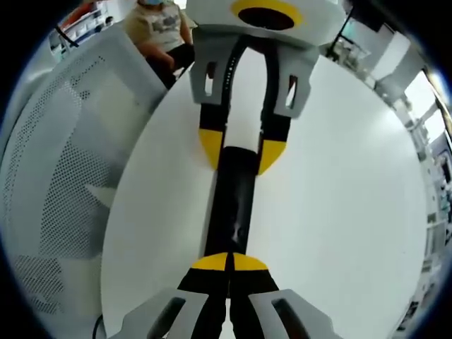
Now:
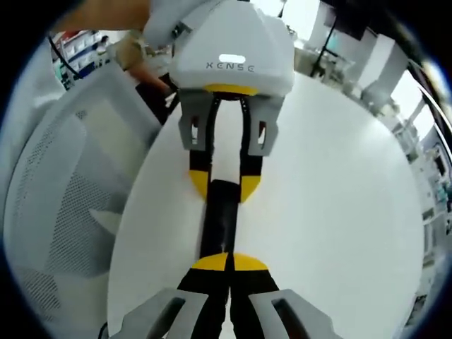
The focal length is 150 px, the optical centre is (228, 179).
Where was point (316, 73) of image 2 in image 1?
[329, 58]
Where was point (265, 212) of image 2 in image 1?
[286, 189]
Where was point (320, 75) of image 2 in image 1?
[333, 60]
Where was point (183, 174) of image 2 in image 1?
[191, 140]
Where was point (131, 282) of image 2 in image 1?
[125, 268]
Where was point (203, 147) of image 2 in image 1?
[219, 101]
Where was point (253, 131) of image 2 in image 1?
[281, 86]
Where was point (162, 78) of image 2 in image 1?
[170, 52]
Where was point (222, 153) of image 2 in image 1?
[237, 119]
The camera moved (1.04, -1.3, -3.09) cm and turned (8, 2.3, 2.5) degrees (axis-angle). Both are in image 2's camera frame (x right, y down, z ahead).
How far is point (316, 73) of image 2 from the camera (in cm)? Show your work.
Match in image 1: (329, 58)
Lens distortion: too large to triangulate
Depth ~ 131.4 cm
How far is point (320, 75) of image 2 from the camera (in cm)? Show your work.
Match in image 1: (333, 60)
Lens distortion: too large to triangulate
Depth ~ 141.4 cm
